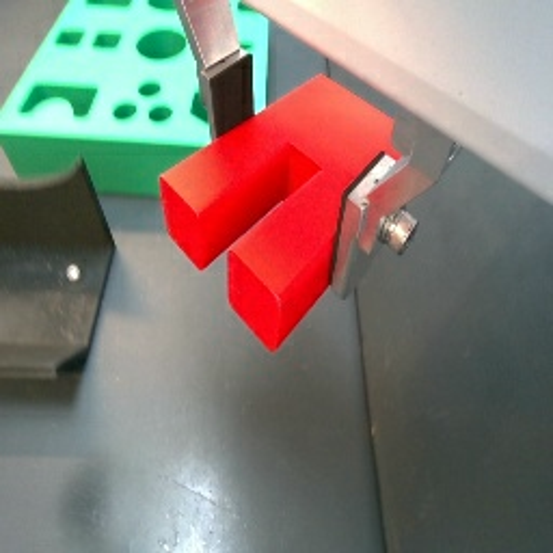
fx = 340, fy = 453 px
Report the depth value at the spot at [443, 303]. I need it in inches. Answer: 8.5 inches
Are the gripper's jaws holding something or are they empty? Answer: The gripper's jaws are holding a red, U-shaped block.
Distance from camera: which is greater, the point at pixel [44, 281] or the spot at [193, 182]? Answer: The point at pixel [44, 281]
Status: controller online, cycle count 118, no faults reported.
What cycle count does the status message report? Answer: 118 cycles
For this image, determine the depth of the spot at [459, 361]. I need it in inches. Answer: 7.8 inches
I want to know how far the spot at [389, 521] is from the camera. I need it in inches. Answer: 7.8 inches
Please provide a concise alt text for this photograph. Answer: A metal gripper holds a red U-shaped block above a dark surface, with a green board of shaped cut-outs behind it.
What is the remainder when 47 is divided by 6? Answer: The remainder is 5.
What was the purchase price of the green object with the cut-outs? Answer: The photo cannot show its price.
